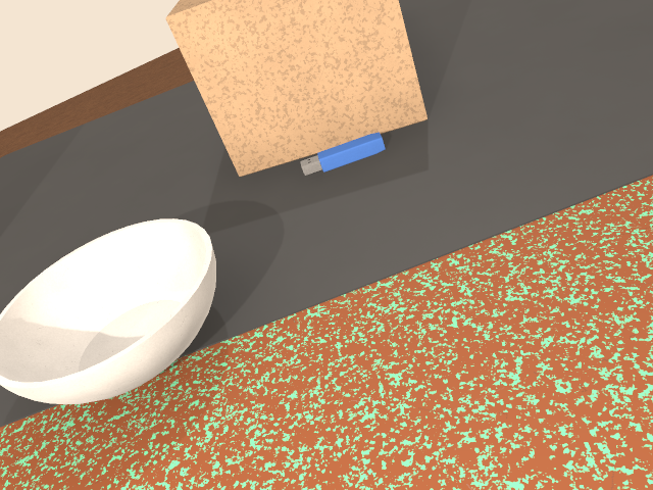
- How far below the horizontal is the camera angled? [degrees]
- 33°
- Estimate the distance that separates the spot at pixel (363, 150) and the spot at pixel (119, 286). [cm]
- 16 cm
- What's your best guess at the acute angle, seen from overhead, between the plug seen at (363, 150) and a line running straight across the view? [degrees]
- 7°
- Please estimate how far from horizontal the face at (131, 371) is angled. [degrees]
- 68°
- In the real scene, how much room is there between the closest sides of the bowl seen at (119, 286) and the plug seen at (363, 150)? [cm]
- 10 cm
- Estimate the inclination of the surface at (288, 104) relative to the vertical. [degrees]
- 0°
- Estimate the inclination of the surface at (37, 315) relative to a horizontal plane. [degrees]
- 67°
